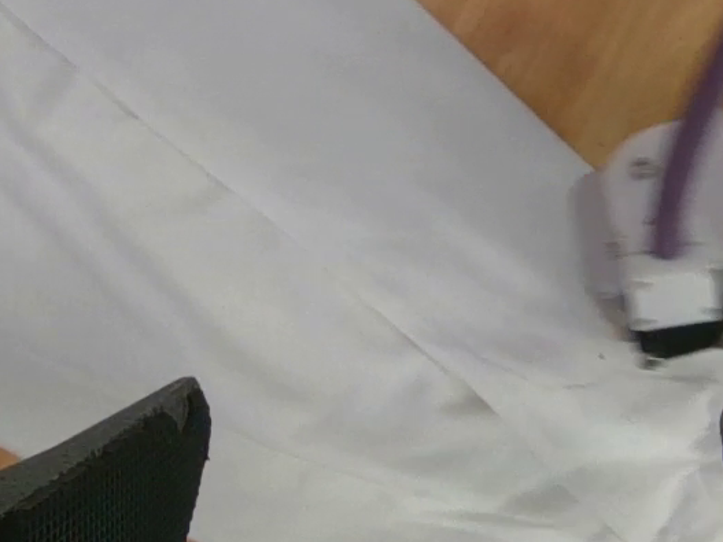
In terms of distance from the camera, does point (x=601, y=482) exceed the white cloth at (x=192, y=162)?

Yes.

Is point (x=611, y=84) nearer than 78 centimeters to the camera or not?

Yes.

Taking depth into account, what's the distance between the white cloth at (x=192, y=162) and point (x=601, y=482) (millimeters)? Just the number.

220

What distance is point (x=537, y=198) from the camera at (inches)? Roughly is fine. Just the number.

14

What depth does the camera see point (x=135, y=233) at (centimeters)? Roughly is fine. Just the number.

33

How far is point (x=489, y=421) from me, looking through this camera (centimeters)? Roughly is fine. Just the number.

37

